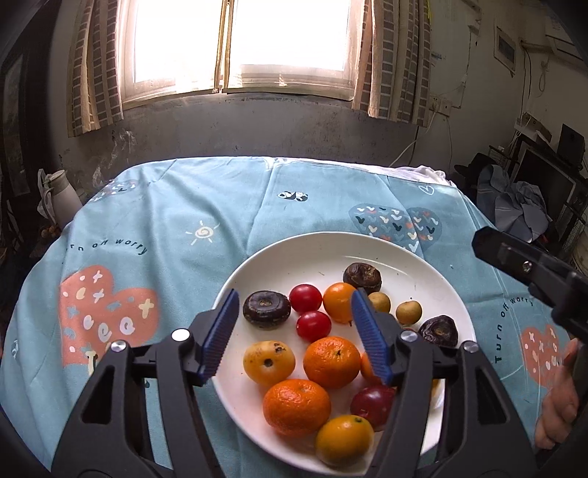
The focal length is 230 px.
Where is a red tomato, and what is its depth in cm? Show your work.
Position in the image: (305, 298)
Edges: (289, 301), (321, 294)
Size in the image = sqrt((321 - 289)^2 + (301 - 294)^2) = 33 px
Actual size ≈ 3.0 cm
Depth = focal length * actual size / size in the image = 230 * 3.0 / 33 = 20.9 cm
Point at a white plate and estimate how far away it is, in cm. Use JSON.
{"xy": [317, 259], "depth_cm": 26.1}
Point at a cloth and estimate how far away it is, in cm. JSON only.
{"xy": [147, 254], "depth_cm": 23.5}
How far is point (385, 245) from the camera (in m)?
0.27
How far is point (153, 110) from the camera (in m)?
0.74
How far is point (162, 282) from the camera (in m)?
0.20
